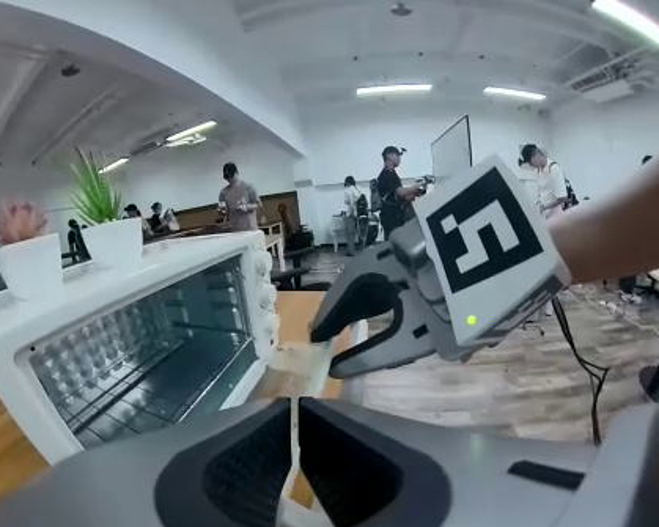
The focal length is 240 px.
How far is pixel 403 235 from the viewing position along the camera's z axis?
6.21 inches

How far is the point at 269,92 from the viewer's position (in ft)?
9.693

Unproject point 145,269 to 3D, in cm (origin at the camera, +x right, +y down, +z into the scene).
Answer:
(-16.9, 0.3, 18.1)

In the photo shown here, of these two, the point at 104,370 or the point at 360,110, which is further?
the point at 360,110

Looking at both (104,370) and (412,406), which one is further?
(412,406)

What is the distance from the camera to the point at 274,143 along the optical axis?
12.070ft

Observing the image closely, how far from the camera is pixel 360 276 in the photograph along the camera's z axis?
0.205m

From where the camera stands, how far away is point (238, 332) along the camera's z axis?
408 mm

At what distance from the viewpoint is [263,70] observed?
273.8cm

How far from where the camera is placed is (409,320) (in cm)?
16.7

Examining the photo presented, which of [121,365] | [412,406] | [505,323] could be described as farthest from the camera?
[412,406]

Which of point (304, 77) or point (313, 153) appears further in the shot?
point (313, 153)

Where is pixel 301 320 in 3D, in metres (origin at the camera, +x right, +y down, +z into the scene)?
(-0.078, 0.159, 0.648)

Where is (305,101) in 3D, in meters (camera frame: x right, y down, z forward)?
(-0.400, -3.422, 4.520)

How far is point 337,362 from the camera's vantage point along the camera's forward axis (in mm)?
192

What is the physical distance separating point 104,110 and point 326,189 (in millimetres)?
4484

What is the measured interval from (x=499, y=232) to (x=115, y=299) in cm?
26.1

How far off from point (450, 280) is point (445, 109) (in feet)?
19.555

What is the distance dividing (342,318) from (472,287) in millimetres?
131

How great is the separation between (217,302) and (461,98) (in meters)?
6.157

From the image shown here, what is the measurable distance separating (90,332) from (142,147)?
5732 mm

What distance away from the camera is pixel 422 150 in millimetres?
4747

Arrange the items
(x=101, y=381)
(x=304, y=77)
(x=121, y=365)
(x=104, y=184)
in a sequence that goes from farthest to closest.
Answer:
1. (x=304, y=77)
2. (x=121, y=365)
3. (x=101, y=381)
4. (x=104, y=184)
